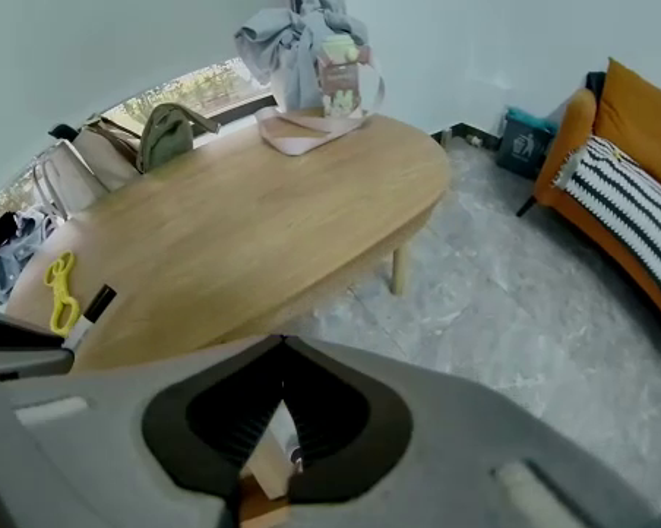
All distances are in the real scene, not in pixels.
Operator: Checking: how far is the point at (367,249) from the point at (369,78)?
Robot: 0.357 m
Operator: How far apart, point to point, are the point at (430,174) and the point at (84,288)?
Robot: 0.561 m
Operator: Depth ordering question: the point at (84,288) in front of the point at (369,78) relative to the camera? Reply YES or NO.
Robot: YES
